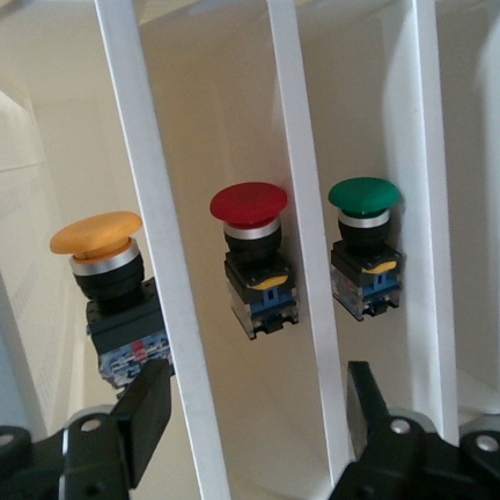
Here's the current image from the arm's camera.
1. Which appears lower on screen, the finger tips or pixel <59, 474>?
Pixel <59, 474>
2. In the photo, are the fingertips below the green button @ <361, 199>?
Yes
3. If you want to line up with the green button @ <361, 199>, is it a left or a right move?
right
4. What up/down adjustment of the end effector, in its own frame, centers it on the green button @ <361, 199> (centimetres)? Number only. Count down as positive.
-7.0
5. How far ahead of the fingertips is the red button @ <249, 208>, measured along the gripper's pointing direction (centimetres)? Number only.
5.8
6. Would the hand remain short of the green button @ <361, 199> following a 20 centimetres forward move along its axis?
No
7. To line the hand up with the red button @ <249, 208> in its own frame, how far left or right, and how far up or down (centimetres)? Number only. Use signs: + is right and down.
(-0.7, -6.6)
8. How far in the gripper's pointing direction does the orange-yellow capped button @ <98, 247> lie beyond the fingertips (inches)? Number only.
1.0
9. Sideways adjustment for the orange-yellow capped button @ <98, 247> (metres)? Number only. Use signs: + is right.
-0.067
